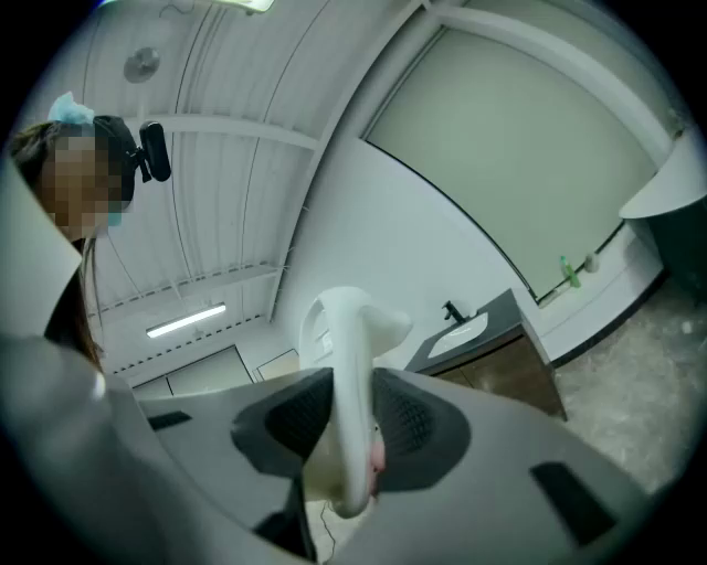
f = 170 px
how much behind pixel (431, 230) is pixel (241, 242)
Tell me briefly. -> Along the optical axis, pixel (241, 242) lies beyond pixel (431, 230) by 0.70m.
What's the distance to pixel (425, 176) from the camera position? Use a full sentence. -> From the look of it, pixel (425, 176) is 1.12m from the camera.
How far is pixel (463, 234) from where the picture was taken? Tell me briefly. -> The distance between the lens and pixel (463, 234) is 0.94m.
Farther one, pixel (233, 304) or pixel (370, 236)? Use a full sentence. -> Given pixel (233, 304) and pixel (370, 236), the farther one from the lens is pixel (233, 304).
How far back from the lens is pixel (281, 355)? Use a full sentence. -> Seen from the camera, pixel (281, 355) lies at a depth of 3.08m.
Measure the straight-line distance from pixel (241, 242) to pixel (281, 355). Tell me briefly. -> Pixel (281, 355) lies at a distance from pixel (241, 242) of about 2.37m.
